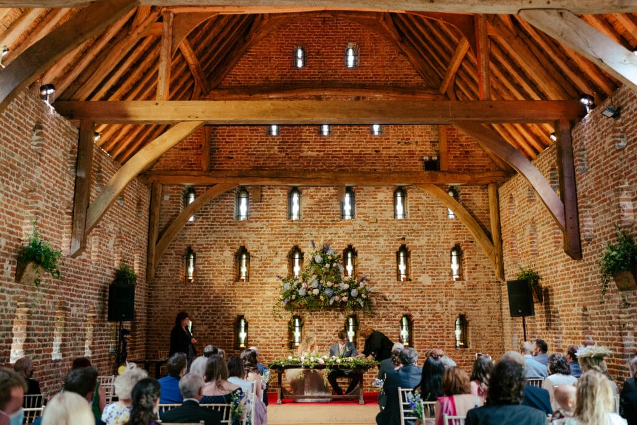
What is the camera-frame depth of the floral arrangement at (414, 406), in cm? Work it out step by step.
Edges: (410, 390), (421, 424)
True span across the view ≈ 27.6 cm
Span in the image = √((421 - 410)² + (424 - 390)²) = 36 px
Focal length ≈ 580 px
Distance from the camera = focal length · true span / span in the image = 580 · 27.6 / 36 = 444.7 cm
